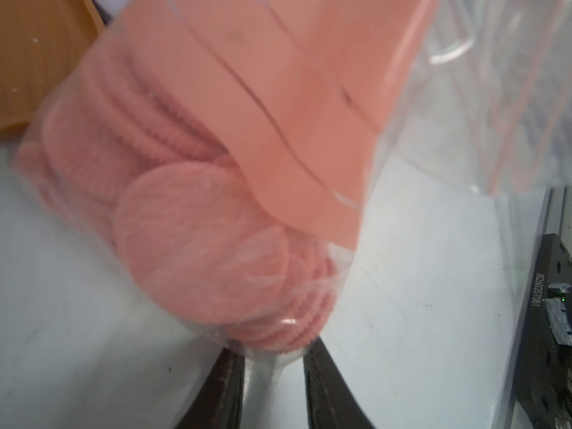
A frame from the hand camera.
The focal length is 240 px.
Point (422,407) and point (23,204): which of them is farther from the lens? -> Probably point (422,407).
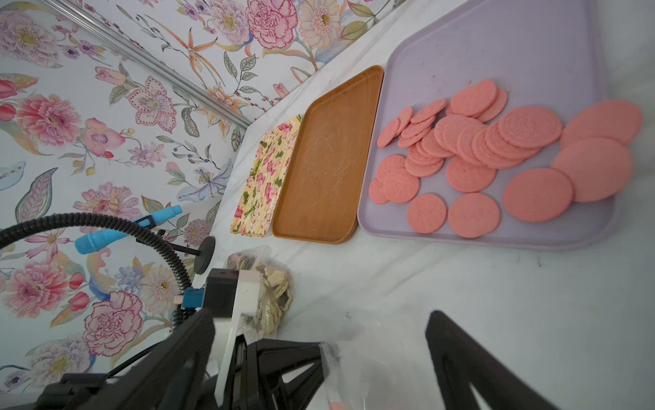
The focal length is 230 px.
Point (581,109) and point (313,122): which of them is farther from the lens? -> Probably point (313,122).
